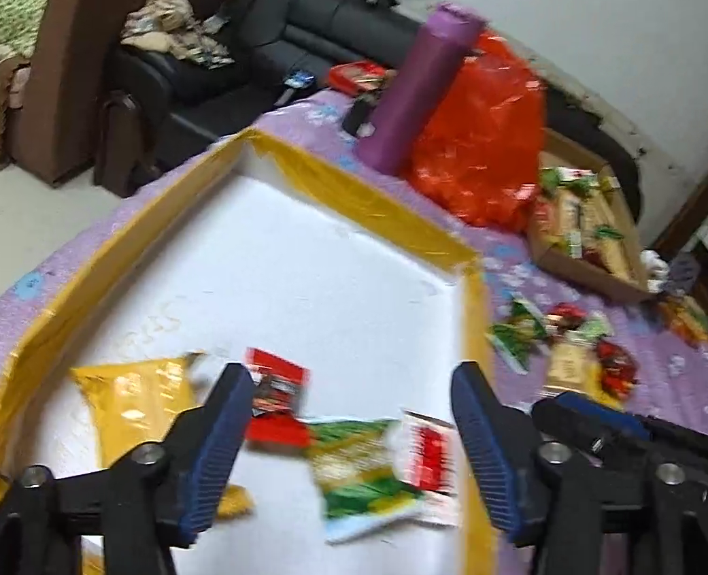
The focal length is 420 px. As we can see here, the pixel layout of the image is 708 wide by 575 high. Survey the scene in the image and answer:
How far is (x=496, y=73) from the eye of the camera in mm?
434

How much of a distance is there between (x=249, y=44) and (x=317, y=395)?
1545 millimetres

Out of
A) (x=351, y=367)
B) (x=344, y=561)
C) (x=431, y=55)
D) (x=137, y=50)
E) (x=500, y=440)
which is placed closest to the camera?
(x=500, y=440)

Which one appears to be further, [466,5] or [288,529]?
[466,5]

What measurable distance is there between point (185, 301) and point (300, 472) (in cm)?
12.0

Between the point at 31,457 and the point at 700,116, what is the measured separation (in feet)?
7.75

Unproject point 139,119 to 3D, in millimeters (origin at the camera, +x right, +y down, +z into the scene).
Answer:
(-673, -515, 1112)

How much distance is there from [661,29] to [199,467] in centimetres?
213.7

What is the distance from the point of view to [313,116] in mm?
508

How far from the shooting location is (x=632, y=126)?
153.0cm

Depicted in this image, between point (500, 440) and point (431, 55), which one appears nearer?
point (500, 440)

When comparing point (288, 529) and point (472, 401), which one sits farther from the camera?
point (288, 529)

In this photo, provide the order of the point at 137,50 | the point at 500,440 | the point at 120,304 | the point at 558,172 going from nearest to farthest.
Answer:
the point at 500,440 < the point at 120,304 < the point at 558,172 < the point at 137,50

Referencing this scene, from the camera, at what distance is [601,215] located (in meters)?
0.58

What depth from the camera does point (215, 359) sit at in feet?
0.74

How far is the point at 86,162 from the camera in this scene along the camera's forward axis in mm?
1279

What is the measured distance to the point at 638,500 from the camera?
61 millimetres

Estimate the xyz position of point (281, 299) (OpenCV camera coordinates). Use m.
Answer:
(-0.048, 0.008, 0.279)

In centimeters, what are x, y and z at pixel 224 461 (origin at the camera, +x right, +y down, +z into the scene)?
(-3.1, 4.2, 9.3)

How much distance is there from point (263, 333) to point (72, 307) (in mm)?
118

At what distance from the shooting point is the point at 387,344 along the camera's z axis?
0.30 meters

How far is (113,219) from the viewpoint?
25.8cm

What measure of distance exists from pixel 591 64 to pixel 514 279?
1611 mm
